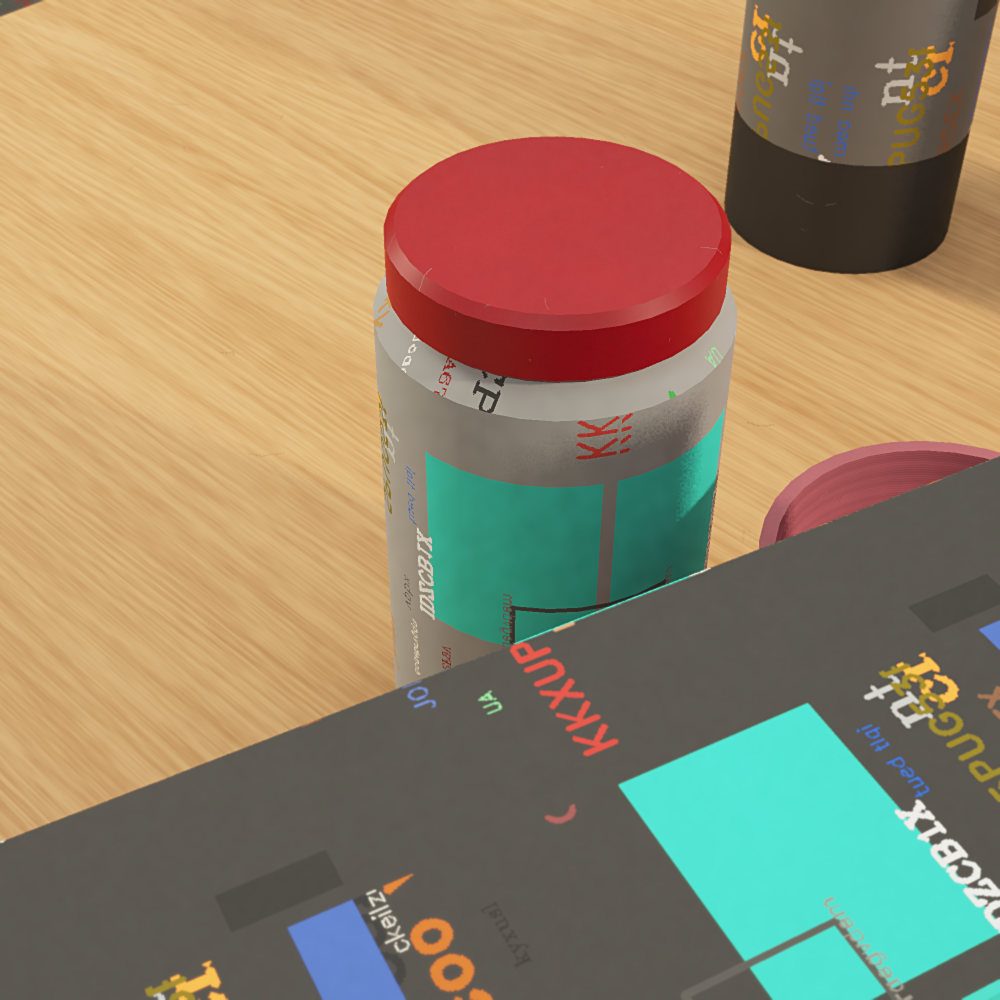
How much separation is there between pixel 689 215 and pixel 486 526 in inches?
2.79

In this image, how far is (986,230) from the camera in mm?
544

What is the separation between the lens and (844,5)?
46.6 cm

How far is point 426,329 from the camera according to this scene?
295mm

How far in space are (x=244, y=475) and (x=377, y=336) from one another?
14.9 cm

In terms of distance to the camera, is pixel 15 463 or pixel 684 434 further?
pixel 15 463

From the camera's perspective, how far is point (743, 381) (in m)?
0.482

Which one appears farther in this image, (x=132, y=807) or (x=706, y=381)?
(x=706, y=381)

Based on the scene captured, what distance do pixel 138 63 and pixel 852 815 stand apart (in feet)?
1.760

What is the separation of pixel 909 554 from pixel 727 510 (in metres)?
0.245

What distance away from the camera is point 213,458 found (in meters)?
0.455

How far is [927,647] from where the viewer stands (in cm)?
18.4

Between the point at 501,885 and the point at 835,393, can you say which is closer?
the point at 501,885

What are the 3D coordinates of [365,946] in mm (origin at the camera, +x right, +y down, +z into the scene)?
(-13, 43, 155)

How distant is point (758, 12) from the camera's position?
19.37 inches

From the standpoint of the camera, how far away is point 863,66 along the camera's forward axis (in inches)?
18.74

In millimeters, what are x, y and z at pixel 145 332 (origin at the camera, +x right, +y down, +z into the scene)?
(-110, -52, 500)
